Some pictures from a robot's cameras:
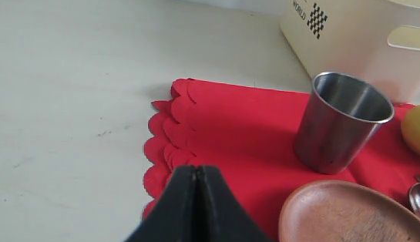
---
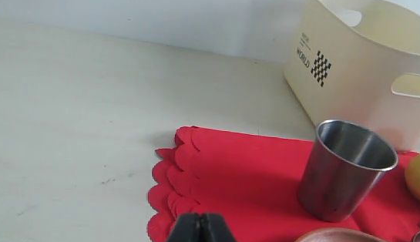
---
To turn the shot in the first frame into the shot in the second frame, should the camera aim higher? Yes
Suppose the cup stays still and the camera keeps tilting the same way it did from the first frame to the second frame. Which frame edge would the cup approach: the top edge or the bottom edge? The bottom edge
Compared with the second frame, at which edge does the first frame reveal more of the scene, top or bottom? Bottom
